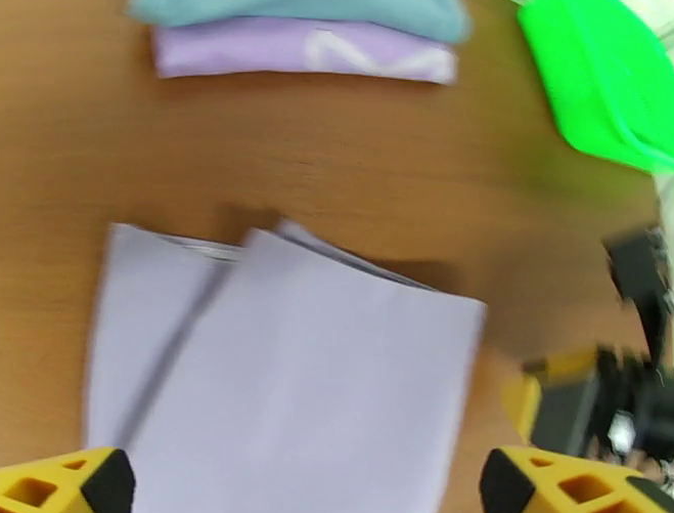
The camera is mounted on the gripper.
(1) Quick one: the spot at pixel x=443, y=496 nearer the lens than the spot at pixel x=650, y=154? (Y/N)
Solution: Y
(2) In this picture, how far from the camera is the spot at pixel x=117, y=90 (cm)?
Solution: 24 cm
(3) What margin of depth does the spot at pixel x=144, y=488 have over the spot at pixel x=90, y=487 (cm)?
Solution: 14 cm
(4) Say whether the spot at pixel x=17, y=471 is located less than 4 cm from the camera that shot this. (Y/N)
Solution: N
